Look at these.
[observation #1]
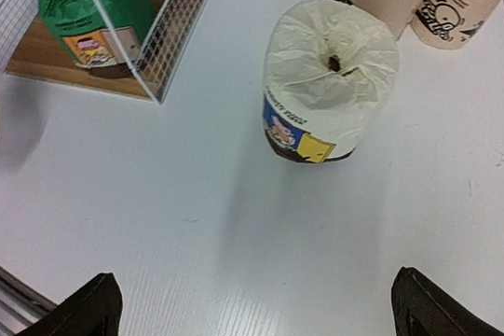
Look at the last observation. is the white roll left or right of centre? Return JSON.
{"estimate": "right"}

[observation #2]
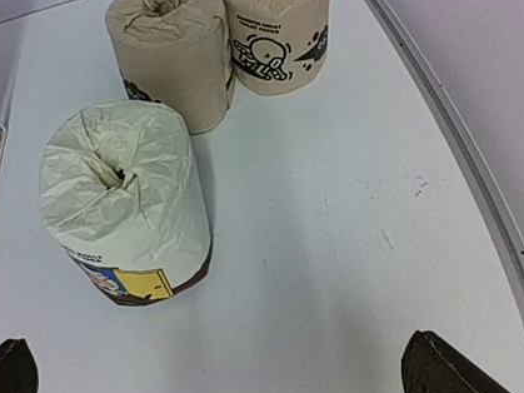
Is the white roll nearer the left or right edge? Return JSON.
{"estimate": "left"}

